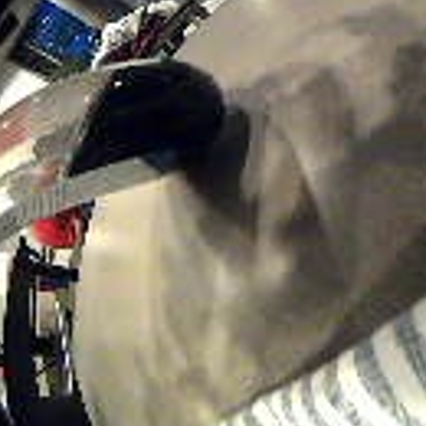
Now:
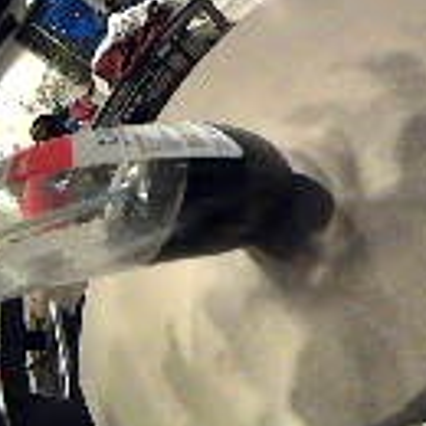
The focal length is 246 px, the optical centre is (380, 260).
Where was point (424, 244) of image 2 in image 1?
[355, 132]
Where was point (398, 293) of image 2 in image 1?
[323, 190]
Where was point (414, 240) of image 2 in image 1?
[344, 131]
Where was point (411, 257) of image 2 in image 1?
[339, 148]
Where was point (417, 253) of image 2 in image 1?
[347, 143]
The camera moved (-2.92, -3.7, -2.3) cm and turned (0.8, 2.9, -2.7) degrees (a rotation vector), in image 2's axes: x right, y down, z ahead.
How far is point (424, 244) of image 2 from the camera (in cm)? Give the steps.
Match in image 1: (355, 132)
Lens distortion: too large to triangulate
Depth by eye ~ 10.3 cm
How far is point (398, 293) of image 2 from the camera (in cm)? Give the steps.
Match in image 1: (323, 190)
Lens distortion: small
Corrected for the turn = (323, 190) rotated by (-0.8, -2.9, 2.7) degrees = (313, 190)
Shift in y = 190 - 293 = -103 px
Pixels from centre = 190 - 260 = -70 px
Depth = (focal length * move down - pixels from centre * move ahead) / shift = (246 * (-3.7) - (-70) * (-2.3)) / (-103) = (-910.2 - 161) / (-103) = -1071.2 / (-103) = 10.4 cm
